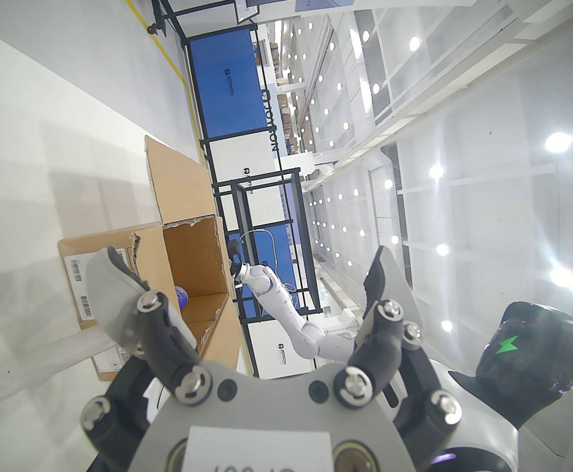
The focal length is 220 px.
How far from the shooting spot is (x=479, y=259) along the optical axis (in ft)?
12.050

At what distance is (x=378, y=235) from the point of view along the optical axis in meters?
5.616

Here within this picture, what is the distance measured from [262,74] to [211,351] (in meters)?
3.866

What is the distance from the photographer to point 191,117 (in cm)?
302.2

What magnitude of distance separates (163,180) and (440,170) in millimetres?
5242

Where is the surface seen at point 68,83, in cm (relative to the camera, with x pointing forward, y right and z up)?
(33.6, -35.9, 27.4)

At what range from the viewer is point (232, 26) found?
2.977 meters

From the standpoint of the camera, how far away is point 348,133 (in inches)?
223.00

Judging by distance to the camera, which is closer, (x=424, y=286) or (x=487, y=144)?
(x=487, y=144)

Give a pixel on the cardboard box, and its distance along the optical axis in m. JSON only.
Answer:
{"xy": [178, 187], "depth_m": 0.351}

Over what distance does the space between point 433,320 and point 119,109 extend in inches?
247.01

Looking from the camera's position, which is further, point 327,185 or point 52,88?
point 327,185

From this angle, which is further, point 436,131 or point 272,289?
point 436,131

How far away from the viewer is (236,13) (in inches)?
90.38

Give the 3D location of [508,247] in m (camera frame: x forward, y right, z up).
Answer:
(3.269, 3.882, -0.120)

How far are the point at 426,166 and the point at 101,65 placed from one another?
5.235m

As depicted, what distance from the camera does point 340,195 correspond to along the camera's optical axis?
6.768 m

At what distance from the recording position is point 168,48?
8.244 feet
